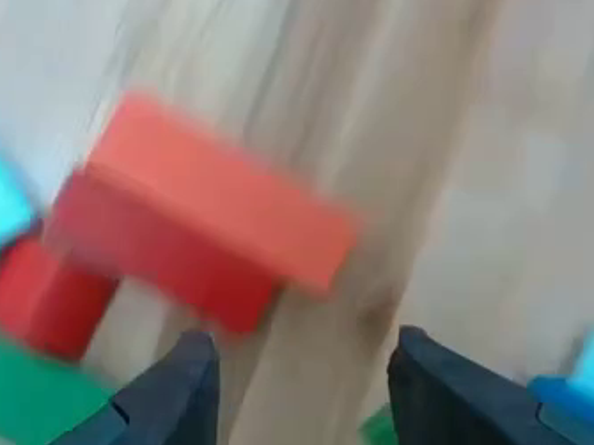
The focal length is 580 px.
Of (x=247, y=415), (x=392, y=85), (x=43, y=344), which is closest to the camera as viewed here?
(x=43, y=344)

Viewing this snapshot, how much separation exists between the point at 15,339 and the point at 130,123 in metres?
0.076

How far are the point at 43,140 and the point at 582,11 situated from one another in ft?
0.704

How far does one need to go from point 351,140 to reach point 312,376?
0.087 metres

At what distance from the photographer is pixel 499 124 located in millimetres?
232

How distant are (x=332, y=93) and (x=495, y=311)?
10.4cm

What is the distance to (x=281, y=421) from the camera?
7.96 inches

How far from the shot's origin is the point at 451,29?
0.754 feet

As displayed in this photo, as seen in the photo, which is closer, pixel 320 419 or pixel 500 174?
pixel 320 419

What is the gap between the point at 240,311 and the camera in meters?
0.186

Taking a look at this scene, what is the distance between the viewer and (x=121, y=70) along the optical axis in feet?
0.648

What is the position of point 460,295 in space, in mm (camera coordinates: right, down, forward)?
(61, 28, 222)

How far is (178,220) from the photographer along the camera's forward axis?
183mm

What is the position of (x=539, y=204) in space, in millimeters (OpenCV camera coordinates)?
(94, -6, 234)

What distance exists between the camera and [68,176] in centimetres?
19.0

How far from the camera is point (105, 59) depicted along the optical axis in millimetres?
196

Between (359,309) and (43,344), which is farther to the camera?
(359,309)

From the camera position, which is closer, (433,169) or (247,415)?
(247,415)

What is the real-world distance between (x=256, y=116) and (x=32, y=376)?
115mm

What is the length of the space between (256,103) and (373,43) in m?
0.051

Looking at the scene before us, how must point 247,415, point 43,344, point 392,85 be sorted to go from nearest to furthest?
1. point 43,344
2. point 247,415
3. point 392,85

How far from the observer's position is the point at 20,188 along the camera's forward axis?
0.567ft

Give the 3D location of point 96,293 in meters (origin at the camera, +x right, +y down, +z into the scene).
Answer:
(-0.065, 0.023, 0.179)
